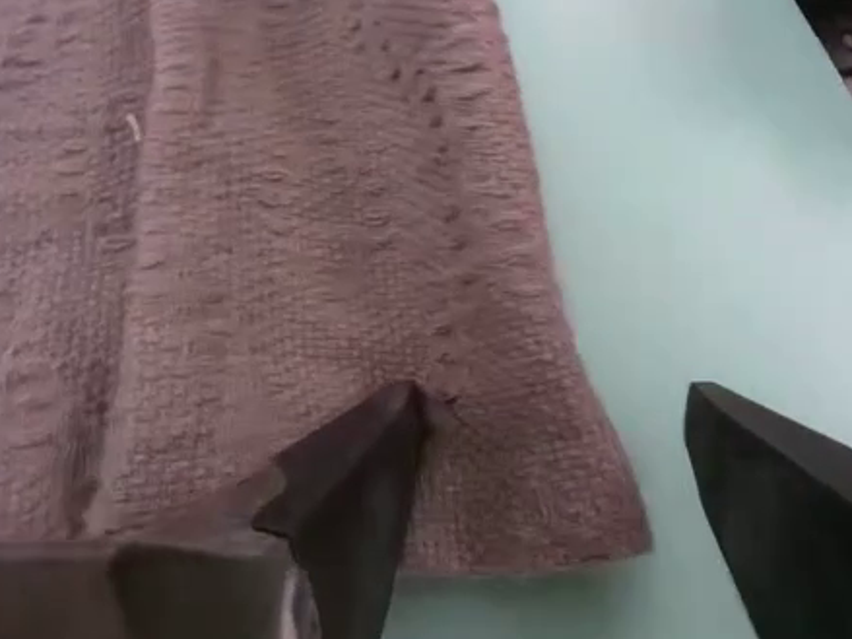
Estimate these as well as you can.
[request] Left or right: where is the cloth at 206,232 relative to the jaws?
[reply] Going by the photo, left.
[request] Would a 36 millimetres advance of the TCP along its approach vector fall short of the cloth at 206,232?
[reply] no
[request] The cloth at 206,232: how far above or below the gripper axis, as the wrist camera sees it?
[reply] The cloth at 206,232 is 29 millimetres up.
